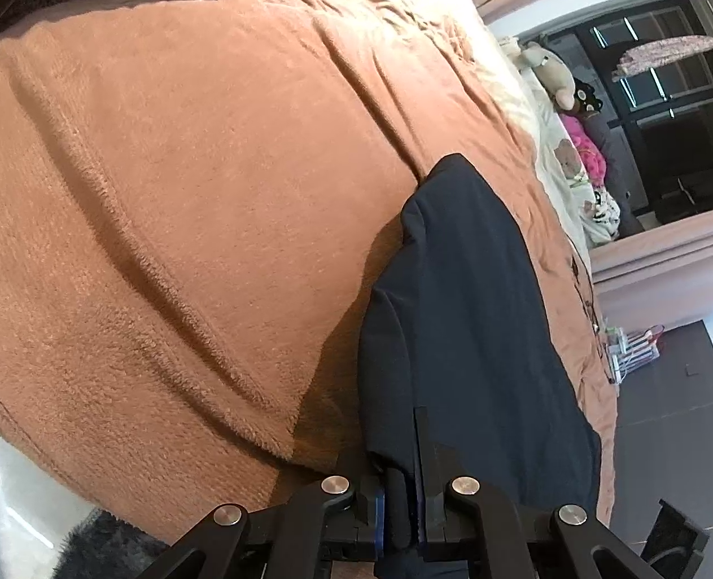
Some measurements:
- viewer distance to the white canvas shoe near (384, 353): not visible
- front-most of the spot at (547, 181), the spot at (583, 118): the spot at (547, 181)
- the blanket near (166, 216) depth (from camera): 4.7 inches
